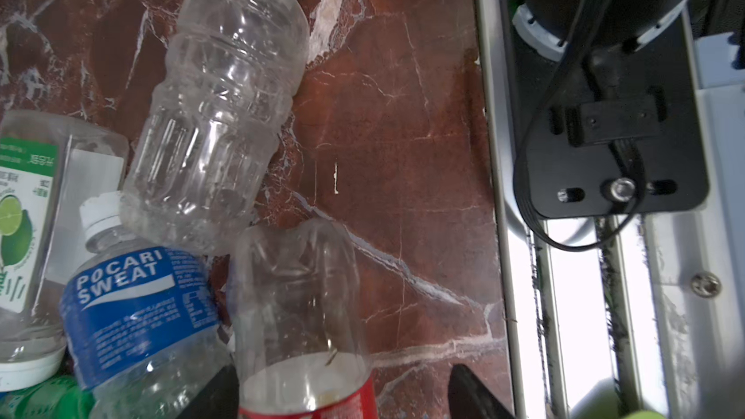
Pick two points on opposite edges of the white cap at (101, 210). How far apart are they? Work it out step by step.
Physical span ≈ 1.9 cm
Edges: (98, 195), (105, 230)
Apparent span = √((105 - 98)² + (230 - 195)²) = 36 px
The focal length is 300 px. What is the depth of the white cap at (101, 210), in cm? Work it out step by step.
Distance from the camera = focal length · physical span / apparent span = 300 · 1.9 / 36 = 15.8 cm
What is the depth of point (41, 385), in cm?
18.4
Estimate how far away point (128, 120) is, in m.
0.216
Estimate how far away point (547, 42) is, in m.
0.139
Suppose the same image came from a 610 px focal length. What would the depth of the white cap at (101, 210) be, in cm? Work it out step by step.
Distance from the camera = focal length · physical span / apparent span = 610 · 1.9 / 36 = 32.2 cm
